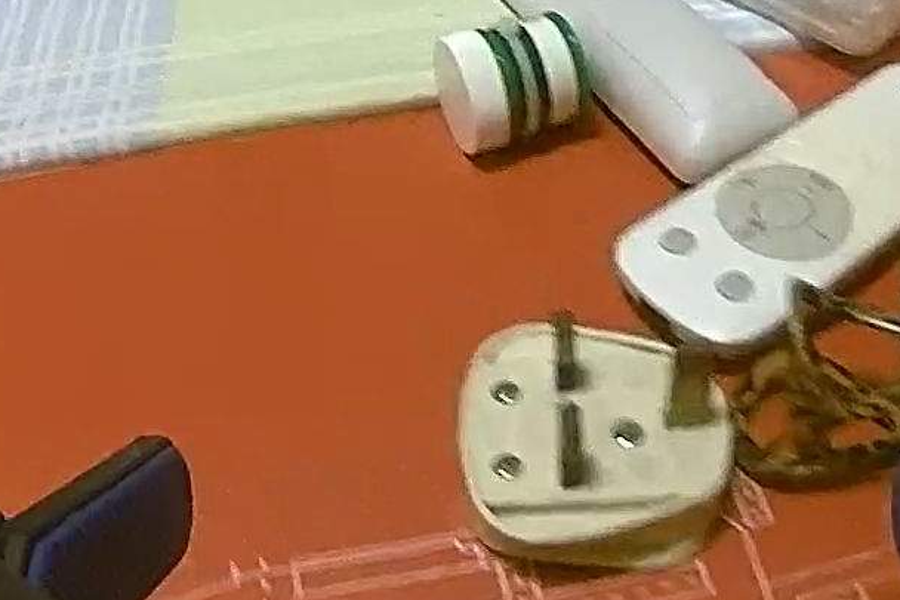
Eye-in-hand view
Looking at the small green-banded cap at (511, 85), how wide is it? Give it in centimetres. 3.8 cm or so.
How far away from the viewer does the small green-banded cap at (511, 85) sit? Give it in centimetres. About 27.3 cm.
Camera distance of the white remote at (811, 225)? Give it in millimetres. 248 mm from the camera.
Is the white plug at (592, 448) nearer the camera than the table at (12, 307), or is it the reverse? I'd say the white plug.
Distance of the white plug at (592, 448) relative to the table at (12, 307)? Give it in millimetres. About 150 mm apart.
